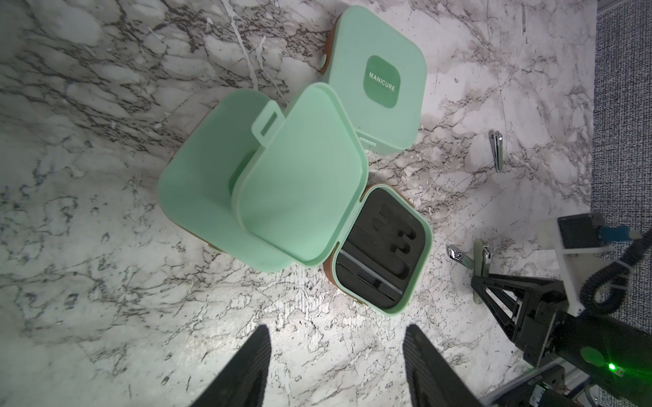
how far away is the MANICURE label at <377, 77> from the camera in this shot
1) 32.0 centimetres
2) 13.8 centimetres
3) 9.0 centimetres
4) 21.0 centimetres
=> 4
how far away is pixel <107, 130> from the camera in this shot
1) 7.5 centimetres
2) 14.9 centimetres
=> 2
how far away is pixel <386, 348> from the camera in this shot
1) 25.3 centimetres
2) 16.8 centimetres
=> 1
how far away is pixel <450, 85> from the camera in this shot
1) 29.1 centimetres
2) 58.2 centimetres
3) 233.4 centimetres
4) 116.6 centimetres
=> 1
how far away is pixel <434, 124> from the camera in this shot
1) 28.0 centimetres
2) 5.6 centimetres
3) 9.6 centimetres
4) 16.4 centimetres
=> 1
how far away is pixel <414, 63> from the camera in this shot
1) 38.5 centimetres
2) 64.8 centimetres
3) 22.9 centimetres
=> 3
